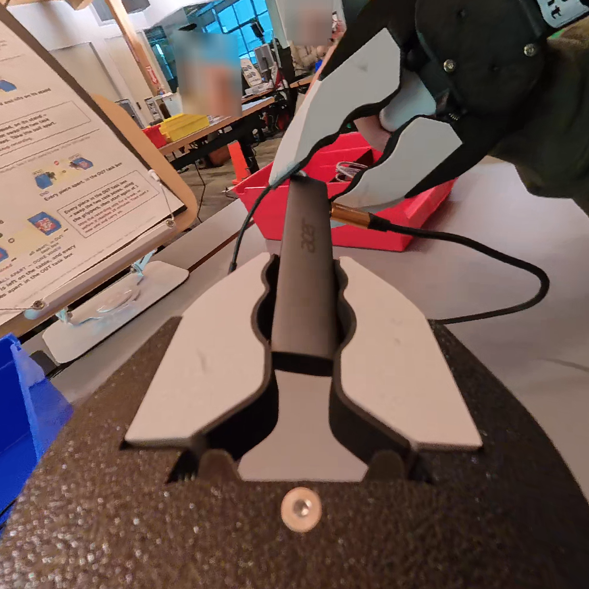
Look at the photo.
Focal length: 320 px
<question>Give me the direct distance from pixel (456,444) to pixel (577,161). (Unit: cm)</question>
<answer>22.1</answer>
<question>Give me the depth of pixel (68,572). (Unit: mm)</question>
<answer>45</answer>
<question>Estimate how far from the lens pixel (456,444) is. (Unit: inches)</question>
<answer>2.4</answer>
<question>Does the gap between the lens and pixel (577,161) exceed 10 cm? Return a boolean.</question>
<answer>true</answer>
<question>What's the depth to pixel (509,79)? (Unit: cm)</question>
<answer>15.8</answer>
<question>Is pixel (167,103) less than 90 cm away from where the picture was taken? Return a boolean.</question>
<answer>false</answer>
